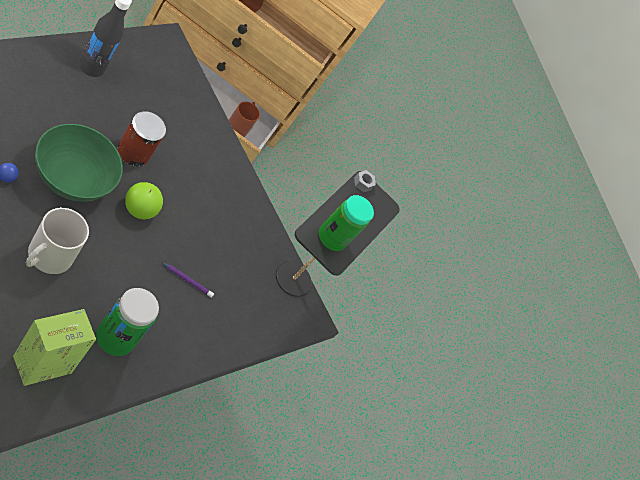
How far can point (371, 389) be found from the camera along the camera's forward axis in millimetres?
3046

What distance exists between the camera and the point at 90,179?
2.201 meters

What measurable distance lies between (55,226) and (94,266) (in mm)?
113

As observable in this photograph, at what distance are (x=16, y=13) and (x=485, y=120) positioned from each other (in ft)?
5.686

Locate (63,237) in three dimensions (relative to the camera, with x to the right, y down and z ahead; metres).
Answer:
(-0.514, -0.005, 2.095)

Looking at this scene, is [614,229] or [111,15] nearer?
[111,15]

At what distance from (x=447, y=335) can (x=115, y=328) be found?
155.5 centimetres

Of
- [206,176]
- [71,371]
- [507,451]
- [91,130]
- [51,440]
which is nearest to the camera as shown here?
[71,371]

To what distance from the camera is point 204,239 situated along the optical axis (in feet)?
7.442

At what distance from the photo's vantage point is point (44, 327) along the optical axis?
71.57 inches

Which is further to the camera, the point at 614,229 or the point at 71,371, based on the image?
the point at 614,229

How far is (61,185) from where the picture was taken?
7.089 ft

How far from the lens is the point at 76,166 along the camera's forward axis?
86.67 inches

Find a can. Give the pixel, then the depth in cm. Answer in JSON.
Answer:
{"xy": [141, 138], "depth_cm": 219.4}

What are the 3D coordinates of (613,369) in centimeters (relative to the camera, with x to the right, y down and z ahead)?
(100.1, 44.2, 356.7)

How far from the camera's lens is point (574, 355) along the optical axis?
138.27 inches

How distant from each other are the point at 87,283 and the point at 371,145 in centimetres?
165.8

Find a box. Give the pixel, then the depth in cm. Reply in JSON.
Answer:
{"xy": [54, 346], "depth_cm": 180.9}

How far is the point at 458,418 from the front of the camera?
314.4cm
